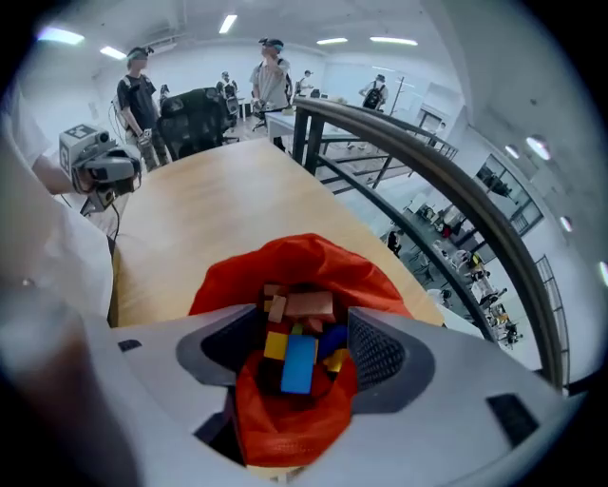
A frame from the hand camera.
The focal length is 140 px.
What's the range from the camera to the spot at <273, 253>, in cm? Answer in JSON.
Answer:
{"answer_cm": 11.9}
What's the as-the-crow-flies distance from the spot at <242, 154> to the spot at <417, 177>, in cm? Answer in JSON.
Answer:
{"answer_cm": 325.0}
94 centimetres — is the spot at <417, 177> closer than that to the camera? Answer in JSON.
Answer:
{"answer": false}
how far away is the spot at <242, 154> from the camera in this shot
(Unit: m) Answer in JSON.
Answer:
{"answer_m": 0.637}
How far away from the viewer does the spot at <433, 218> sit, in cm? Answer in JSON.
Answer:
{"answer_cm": 487.9}
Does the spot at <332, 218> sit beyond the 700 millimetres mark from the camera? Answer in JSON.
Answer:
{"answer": false}
